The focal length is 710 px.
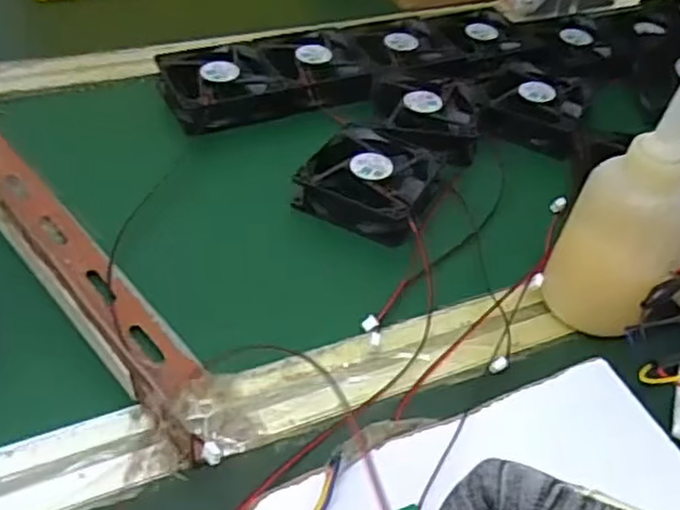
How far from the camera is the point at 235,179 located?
0.55 meters

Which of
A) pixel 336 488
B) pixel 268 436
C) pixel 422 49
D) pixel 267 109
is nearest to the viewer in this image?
pixel 336 488

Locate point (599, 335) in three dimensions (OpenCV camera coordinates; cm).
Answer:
(14.8, 4.6, 40.0)

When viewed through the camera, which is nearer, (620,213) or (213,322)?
(620,213)

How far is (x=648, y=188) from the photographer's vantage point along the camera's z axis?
0.35 metres

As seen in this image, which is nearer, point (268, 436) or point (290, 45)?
point (268, 436)

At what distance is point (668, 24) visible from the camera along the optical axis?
0.66 m

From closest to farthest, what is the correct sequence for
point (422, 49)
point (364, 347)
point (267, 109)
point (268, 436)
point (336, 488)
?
point (336, 488) → point (268, 436) → point (364, 347) → point (267, 109) → point (422, 49)

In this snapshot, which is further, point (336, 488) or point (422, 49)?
point (422, 49)

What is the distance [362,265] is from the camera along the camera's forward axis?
23.39 inches

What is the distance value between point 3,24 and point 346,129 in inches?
28.06

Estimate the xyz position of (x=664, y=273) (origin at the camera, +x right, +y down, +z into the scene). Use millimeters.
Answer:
(178, 10, 383)

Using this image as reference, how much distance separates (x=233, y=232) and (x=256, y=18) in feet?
1.10

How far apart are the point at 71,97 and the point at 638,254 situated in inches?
16.63

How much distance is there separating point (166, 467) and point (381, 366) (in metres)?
0.12

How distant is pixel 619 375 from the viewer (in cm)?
37.1

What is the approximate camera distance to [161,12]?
755mm

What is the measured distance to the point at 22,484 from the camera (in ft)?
1.08

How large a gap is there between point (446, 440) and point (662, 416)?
11.7 cm

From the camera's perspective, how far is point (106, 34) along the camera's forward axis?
0.74 m

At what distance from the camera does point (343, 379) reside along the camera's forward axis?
0.38 metres

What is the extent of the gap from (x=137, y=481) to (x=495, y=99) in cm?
38.1

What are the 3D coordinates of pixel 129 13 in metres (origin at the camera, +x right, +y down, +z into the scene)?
(-0.214, -0.246, 0.741)
